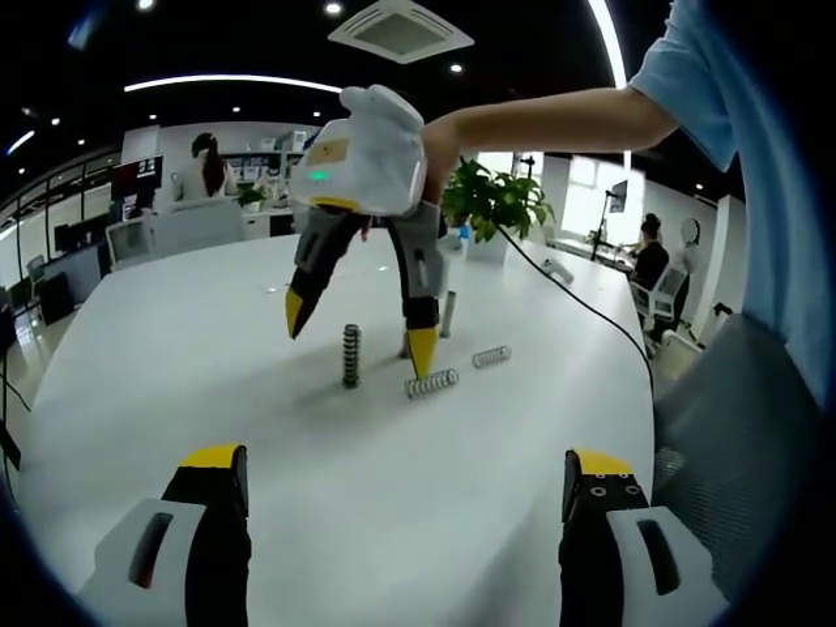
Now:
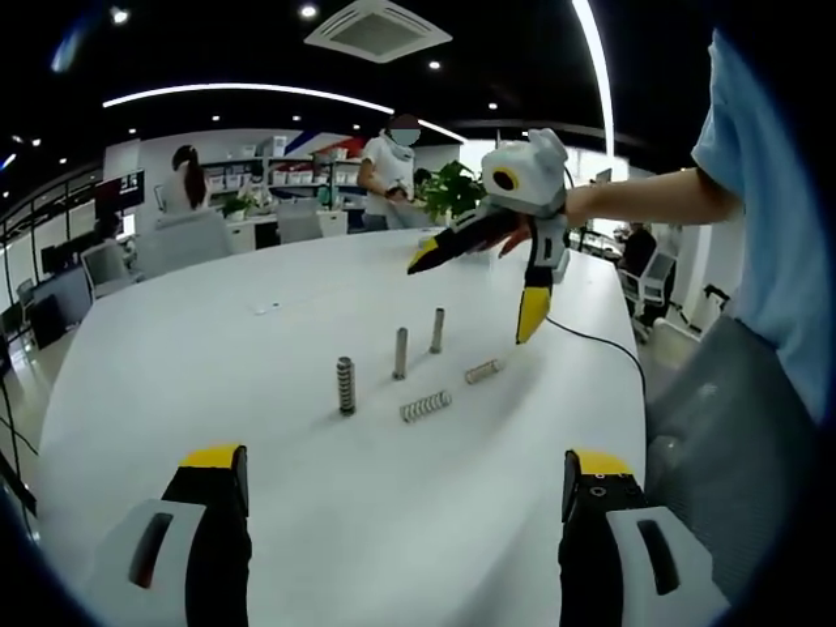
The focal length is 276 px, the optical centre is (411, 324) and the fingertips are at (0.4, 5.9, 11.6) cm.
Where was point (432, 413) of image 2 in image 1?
[438, 391]
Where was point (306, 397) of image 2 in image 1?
[309, 370]
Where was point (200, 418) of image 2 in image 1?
[201, 388]
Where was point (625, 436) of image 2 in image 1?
[631, 432]
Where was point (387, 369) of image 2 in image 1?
[394, 346]
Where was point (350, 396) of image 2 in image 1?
[355, 366]
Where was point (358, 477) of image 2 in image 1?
[357, 449]
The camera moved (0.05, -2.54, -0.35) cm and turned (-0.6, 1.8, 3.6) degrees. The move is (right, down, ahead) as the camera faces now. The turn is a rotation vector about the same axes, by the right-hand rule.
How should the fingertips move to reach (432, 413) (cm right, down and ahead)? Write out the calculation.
Same point in image 1: (438, 391)
Lens distortion: small
With the camera's turn undone = (438, 391) rotated by (0.6, -1.8, -3.6) degrees = (433, 386)
Disparity in y = 386 − 413 = -27 px
Pixels from centre = 386 − 324 = 62 px
Depth = (focal length × move down − pixels from centre × move ahead) ÷ disparity = (276 × (-2.54) − 62 × (-0.35)) ÷ (-27) = (-701.04 − (-21.7)) ÷ (-27) = -679.34 ÷ (-27) = 25.2 cm
Right of the camera ≈ 2.0 cm
Down from the camera ≈ 8.4 cm
From the fingertips = (right, down, depth) − fingertips = (2.0, 8.4, 25.2) − (0.4, 5.9, 11.6) = (1.6, 2.5, 13.6) cm
Is that point where the fingertips would close? no
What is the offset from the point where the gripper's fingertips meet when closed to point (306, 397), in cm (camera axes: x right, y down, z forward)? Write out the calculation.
Same point in image 1: (309, 370)
Lens distortion: too large to triangulate
Estimated depth ≈ 25.8 cm
Right of the camera ≈ -10.7 cm
Down from the camera ≈ 7.4 cm
From the fingertips = (right, down, depth) − fingertips = (-10.7, 7.4, 25.8) − (0.4, 5.9, 11.6) = (-11.1, 1.5, 14.2) cm
Is that point where the fingertips would close? no
